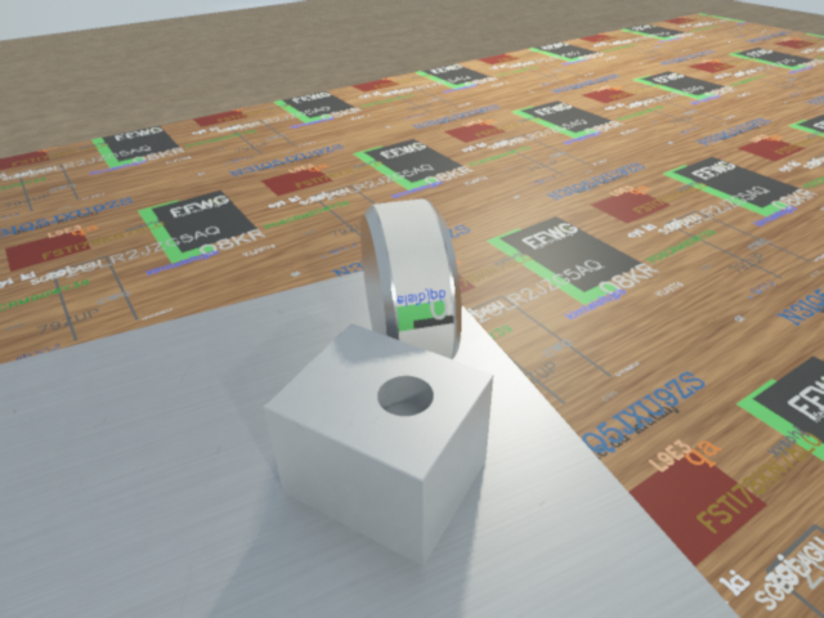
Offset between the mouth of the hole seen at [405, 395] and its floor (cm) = 1.5
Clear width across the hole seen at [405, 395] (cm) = 2.2
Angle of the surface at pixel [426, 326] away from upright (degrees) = 10
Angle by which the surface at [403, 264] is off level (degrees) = 41
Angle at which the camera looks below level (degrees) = 37
